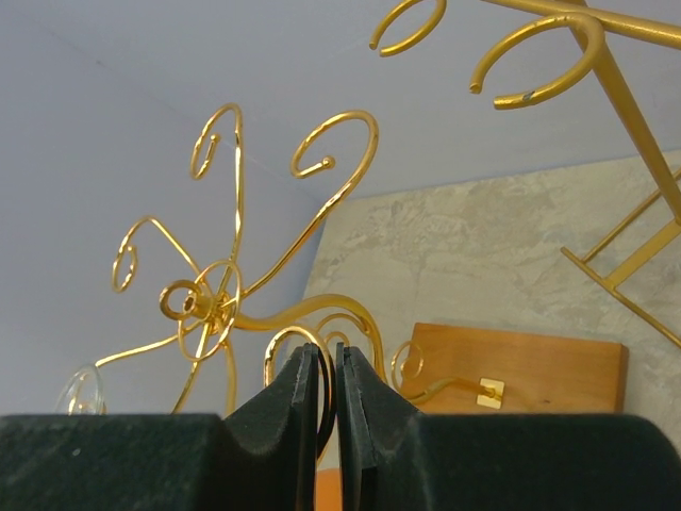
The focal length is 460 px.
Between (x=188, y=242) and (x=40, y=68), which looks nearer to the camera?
(x=40, y=68)

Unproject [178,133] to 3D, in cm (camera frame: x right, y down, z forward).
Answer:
(-22.5, -16.9, 63.8)

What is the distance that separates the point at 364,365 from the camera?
12.0 cm

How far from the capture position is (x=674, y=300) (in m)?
0.375

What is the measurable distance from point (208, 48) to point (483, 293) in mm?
399

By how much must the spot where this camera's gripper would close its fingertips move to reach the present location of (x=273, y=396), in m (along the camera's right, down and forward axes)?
(-0.010, -0.008, -0.049)

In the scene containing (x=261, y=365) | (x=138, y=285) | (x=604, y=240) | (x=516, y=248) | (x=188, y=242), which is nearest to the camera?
(x=604, y=240)

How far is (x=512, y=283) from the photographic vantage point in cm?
48.4

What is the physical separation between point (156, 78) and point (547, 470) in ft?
2.101

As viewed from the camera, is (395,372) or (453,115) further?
(395,372)

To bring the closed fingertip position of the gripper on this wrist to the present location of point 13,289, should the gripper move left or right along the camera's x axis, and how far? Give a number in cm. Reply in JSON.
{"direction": "left", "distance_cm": 36.4}

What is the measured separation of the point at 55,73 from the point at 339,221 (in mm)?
425

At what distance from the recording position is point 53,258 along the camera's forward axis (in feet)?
1.759

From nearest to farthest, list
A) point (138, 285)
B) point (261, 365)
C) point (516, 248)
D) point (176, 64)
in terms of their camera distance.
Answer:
point (516, 248) → point (176, 64) → point (138, 285) → point (261, 365)

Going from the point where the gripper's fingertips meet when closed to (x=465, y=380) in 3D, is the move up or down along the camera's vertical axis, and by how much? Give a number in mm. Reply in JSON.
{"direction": "down", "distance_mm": 86}

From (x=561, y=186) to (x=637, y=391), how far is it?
216mm

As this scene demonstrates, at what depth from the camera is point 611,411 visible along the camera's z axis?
360 millimetres

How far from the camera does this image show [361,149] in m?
0.601

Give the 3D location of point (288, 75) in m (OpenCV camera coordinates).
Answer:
(-0.056, -0.194, 0.498)

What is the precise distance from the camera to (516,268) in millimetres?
488

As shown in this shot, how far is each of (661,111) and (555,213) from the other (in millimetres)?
129

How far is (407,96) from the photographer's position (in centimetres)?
47.4

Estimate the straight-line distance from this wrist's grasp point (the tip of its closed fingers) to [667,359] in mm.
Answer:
343

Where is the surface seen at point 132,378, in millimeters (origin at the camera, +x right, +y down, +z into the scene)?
(-271, 160, 594)

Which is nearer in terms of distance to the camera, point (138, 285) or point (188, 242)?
point (138, 285)

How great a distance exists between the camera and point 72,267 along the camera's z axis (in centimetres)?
55.0

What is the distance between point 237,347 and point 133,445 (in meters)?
0.682
